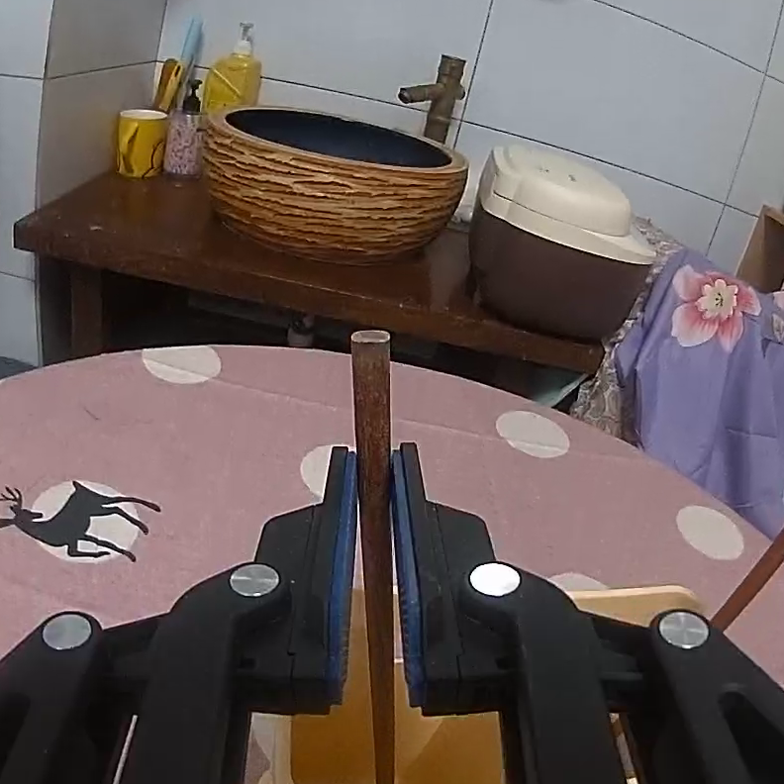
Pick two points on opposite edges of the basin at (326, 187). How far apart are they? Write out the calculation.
Real size ≈ 33.5 cm
Edge pixels: (204, 160), (452, 214)
Size in pixels = √((452 - 204)² + (214 - 160)²) = 254 px
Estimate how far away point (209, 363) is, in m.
0.516
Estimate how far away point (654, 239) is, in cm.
92.3
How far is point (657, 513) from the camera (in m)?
0.453
